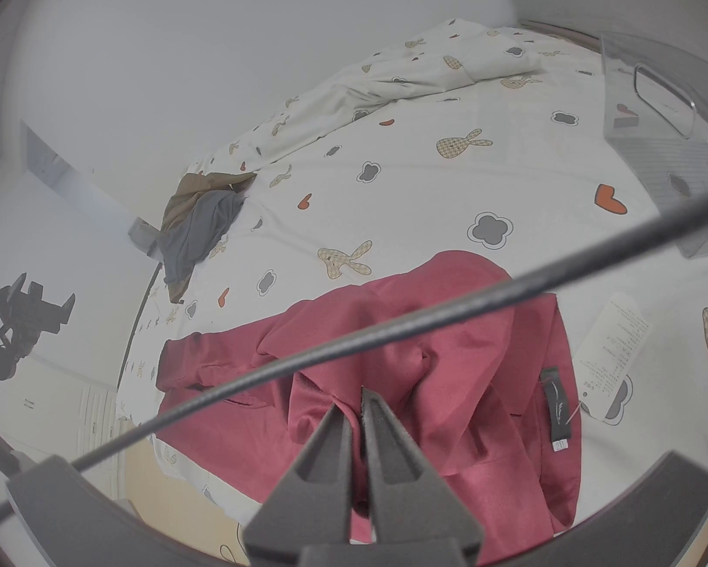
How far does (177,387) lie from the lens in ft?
1.098

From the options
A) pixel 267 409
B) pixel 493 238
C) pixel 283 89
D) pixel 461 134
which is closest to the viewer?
pixel 493 238

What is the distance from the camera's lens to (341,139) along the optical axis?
0.497 m

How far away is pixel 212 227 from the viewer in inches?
22.53

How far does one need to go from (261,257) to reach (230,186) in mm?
481

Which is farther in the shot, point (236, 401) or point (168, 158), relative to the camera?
point (168, 158)

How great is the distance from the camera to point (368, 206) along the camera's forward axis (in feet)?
1.055

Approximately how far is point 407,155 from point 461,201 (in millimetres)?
151

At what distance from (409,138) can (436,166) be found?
0.115 m

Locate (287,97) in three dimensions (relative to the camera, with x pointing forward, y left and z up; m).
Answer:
(0.873, 0.331, 0.899)

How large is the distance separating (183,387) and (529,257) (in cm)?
53.6

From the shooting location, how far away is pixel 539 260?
16.9 cm

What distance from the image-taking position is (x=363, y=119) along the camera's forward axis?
505mm

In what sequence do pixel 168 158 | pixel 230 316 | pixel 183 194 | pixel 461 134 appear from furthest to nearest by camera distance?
pixel 168 158
pixel 183 194
pixel 230 316
pixel 461 134

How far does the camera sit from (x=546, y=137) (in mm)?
214

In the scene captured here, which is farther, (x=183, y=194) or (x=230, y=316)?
(x=183, y=194)

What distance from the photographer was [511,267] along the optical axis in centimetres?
18.3

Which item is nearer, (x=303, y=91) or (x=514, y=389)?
(x=514, y=389)

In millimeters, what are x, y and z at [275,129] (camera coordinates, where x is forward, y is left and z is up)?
(659, 275, 527)

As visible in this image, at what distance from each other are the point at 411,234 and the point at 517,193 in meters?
0.135

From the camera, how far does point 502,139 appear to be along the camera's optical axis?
0.251 m

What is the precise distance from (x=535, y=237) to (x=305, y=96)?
1.055 meters

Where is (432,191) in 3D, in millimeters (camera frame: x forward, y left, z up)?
(273, -103, 120)
